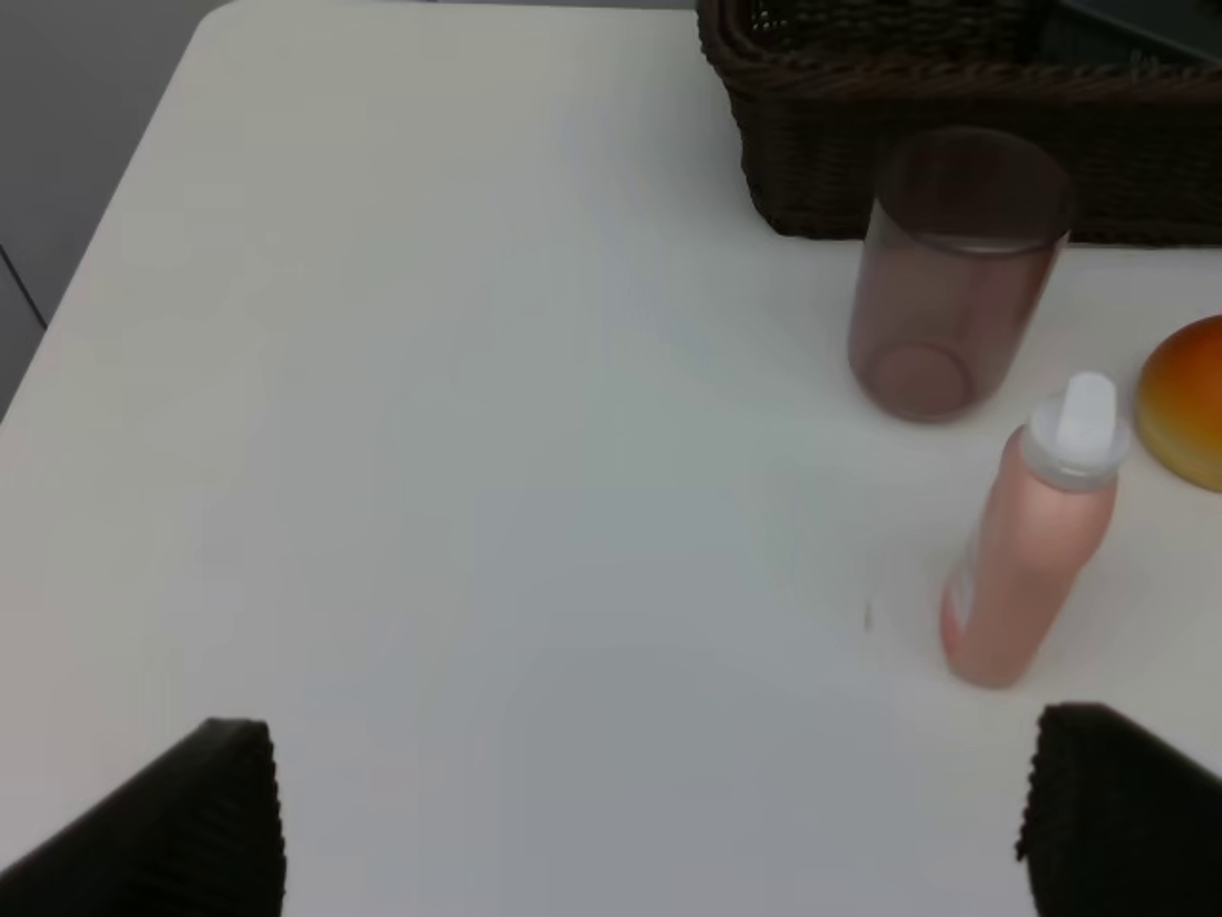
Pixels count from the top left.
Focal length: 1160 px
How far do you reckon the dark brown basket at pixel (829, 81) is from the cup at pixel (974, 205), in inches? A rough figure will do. Approximately 3 inches.
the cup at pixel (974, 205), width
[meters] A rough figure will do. Approximately 0.06 meters.
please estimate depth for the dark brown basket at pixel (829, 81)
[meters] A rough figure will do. Approximately 0.45 meters.
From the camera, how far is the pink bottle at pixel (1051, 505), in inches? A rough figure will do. Approximately 13 inches.
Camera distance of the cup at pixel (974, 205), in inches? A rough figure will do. Approximately 16 inches.
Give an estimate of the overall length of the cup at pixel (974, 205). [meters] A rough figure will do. Approximately 0.11 meters.
